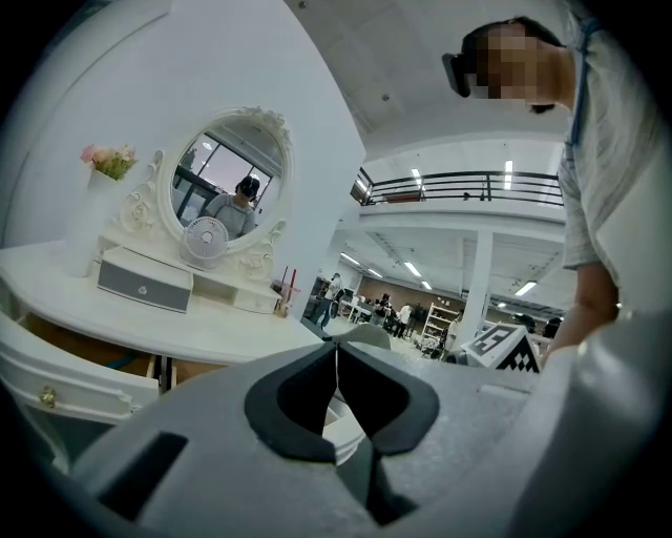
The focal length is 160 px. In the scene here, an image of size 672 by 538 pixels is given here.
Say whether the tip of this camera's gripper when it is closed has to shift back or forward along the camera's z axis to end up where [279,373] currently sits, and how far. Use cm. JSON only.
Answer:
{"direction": "back", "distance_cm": 4.6}

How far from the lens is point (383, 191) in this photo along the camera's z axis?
147.46 inches

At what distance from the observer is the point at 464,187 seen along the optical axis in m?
2.592

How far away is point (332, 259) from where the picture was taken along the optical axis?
14.805 ft

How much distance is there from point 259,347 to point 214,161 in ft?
2.380

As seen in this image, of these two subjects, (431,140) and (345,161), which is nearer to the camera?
(345,161)

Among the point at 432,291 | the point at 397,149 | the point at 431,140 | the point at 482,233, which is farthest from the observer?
the point at 432,291

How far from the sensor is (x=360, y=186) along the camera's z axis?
361.2 cm

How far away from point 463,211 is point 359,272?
359.6 cm

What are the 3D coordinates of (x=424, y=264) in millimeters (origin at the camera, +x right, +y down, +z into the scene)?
(2588, -32, 4334)

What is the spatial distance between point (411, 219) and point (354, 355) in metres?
3.101

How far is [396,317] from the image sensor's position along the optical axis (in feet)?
15.958

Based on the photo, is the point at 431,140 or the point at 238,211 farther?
the point at 431,140

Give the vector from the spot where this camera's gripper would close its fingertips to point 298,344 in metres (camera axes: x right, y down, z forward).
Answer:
(-0.131, 0.203, 0.369)

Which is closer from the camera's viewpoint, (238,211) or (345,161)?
(238,211)

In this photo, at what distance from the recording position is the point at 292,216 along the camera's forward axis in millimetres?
762

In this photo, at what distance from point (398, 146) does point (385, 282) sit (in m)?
4.195

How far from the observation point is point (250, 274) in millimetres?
654

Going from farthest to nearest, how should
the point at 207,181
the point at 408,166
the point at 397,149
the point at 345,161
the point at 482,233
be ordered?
the point at 408,166 → the point at 397,149 → the point at 482,233 → the point at 345,161 → the point at 207,181

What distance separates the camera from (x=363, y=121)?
382.2 centimetres

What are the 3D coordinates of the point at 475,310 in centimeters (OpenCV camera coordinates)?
(175.8, 57.5, 160.8)

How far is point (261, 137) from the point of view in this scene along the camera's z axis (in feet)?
1.929

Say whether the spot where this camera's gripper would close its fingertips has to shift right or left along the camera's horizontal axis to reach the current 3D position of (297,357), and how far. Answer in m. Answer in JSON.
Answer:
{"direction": "left", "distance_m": 0.030}

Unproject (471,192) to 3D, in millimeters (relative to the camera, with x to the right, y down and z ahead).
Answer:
(2752, -1479, 2495)

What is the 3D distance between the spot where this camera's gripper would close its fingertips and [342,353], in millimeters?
17

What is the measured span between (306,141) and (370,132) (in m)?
5.087

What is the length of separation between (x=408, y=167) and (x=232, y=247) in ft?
17.278
